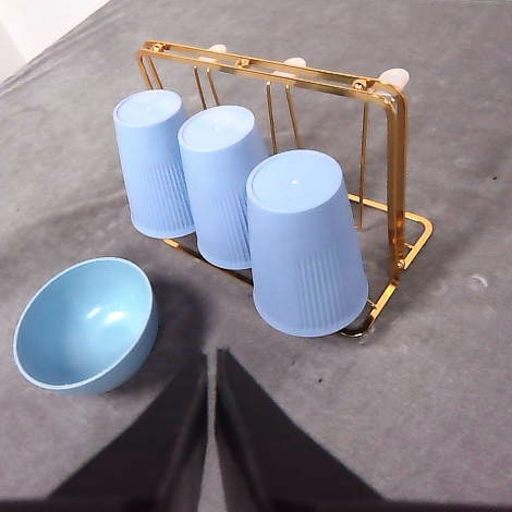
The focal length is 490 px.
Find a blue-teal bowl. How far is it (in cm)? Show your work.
Pixel: (85, 334)
Edges: (19, 318), (157, 329)
Apparent size = √((157 − 19)² + (329 − 318)²) = 138 px
True size ≈ 11.6 cm
Depth = focal length × true size ÷ apparent size = 490 × 11.6 ÷ 138 = 41.2 cm
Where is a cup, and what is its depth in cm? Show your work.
Pixel: (311, 280)
Edges: (300, 151), (314, 335)
Apparent size = √((314 − 300)² + (335 − 151)²) = 185 px
True size ≈ 12.0 cm
Depth = focal length × true size ÷ apparent size = 490 × 12.0 ÷ 185 = 31.8 cm
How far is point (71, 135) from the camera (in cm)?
69.2
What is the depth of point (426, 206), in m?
0.427
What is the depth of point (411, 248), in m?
0.403
